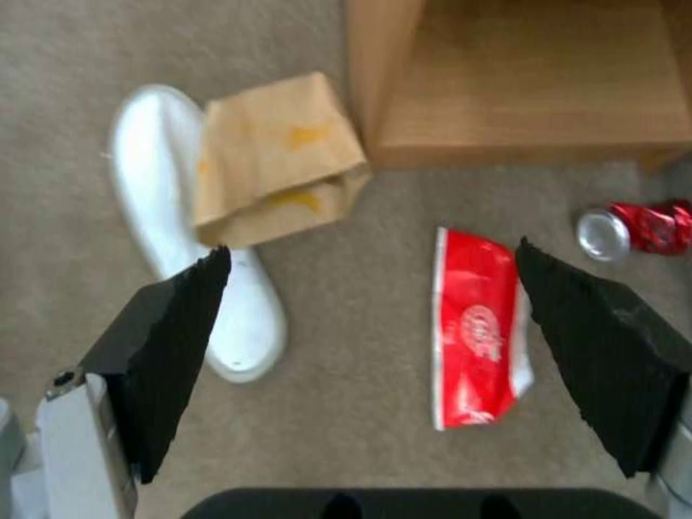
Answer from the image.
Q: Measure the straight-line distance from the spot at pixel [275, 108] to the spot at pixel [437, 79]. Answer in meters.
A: 0.175 m
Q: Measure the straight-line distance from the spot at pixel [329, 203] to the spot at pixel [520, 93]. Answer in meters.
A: 0.230 m
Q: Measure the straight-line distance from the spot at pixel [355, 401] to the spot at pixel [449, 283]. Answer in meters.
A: 0.143 m
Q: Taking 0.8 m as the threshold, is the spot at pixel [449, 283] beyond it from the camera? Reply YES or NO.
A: NO
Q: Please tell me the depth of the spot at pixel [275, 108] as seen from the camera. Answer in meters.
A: 0.341 m
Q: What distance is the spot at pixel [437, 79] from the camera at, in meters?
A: 0.378 m
